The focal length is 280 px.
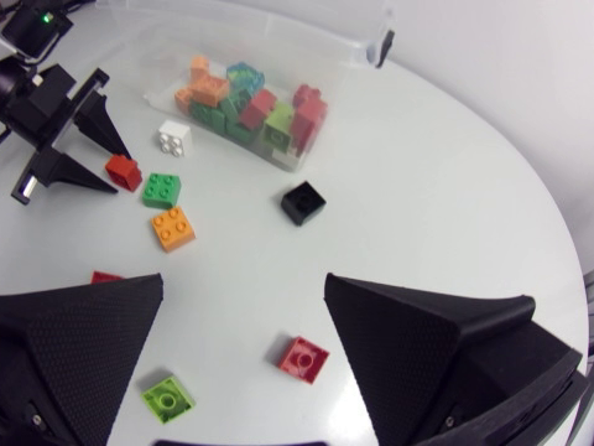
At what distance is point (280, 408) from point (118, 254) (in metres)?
0.209

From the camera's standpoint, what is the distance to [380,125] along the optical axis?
38.6cm

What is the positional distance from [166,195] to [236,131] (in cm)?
10.4

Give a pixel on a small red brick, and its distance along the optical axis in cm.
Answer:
[302, 359], 21.7 cm

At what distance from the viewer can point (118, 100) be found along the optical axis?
316 mm

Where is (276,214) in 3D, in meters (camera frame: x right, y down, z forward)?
(-0.021, -0.008, 0.287)

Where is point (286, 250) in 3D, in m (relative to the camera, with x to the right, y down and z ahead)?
(-0.010, 0.027, 0.273)

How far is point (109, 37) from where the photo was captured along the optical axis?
393 millimetres

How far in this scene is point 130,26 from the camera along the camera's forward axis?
7.73 inches

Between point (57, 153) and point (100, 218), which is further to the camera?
point (100, 218)

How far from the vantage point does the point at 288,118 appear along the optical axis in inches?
9.43

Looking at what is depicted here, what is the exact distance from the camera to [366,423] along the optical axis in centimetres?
21.3

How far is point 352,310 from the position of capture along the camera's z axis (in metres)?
0.090

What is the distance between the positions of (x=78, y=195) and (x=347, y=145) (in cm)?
33.4

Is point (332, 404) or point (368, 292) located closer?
point (368, 292)

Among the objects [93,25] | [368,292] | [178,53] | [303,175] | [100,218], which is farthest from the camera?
[93,25]

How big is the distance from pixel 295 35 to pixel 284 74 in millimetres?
49

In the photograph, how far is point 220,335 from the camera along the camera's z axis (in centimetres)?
22.5
